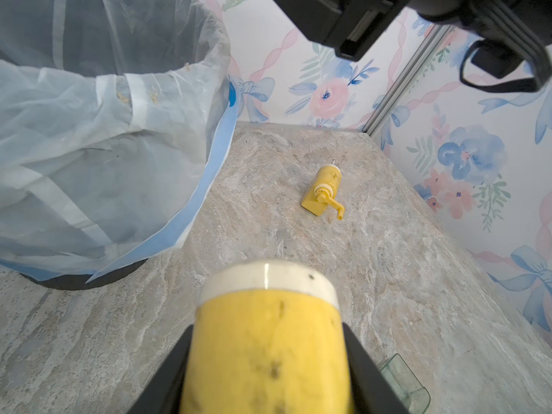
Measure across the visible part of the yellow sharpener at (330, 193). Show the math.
True span ≈ 8.9 cm
Edges: (318, 215), (341, 175)
Span in pixels = √((341 - 318)² + (215 - 175)²) = 46 px
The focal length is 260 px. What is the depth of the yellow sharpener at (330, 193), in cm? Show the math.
Depth = focal length × true span / span in pixels = 260 × 8.9 / 46 = 50.3 cm
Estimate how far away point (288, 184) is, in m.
0.569
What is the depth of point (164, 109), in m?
0.148
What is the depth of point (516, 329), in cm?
54.0
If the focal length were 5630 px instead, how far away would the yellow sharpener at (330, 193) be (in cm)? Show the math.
Depth = focal length × true span / span in pixels = 5630 × 8.9 / 46 = 1089.3 cm
